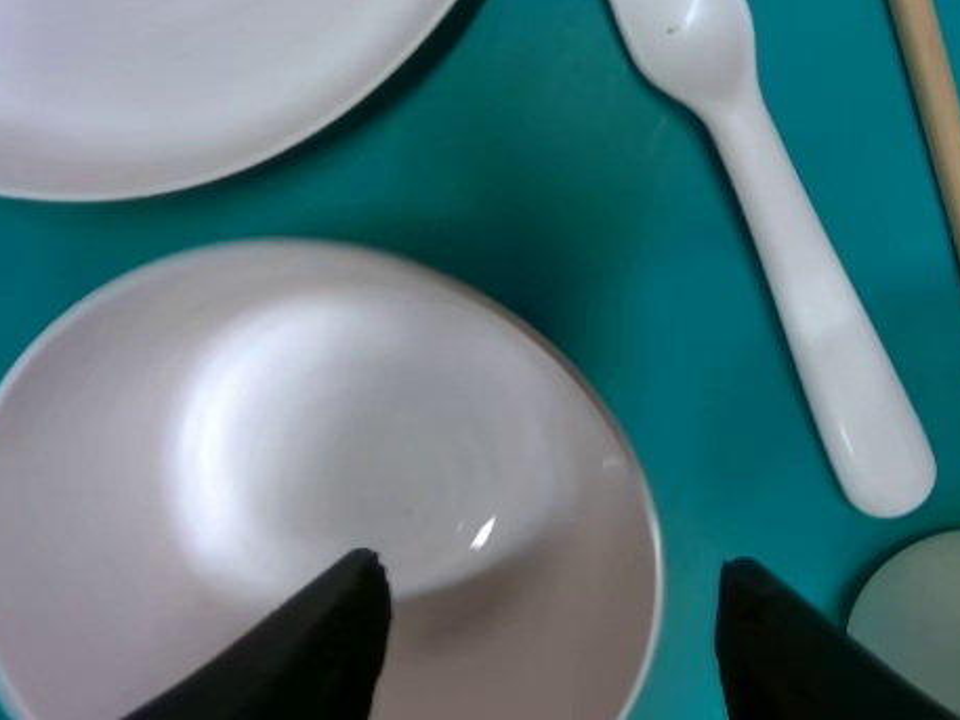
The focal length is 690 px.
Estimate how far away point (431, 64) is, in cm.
14.6
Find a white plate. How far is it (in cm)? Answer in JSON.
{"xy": [87, 80], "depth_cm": 14.2}
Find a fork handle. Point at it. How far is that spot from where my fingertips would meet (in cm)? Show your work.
Where the fingertips would meet: at (548, 586), depth ≈ 9.5 cm
Fork handle: at (877, 446), depth ≈ 15.7 cm
Forward = object depth − fingertip depth = 15.7 − 9.5 = 6.2 cm
Right of the fingertips ≈ 7.5 cm
Down from the fingertips ≈ -1.0 cm
Total distance = √(forward² + right² + down²) = √(6.2² + 7.5² + (-1.0)²) = 9.8 cm
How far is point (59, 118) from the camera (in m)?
0.141
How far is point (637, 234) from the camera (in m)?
0.154
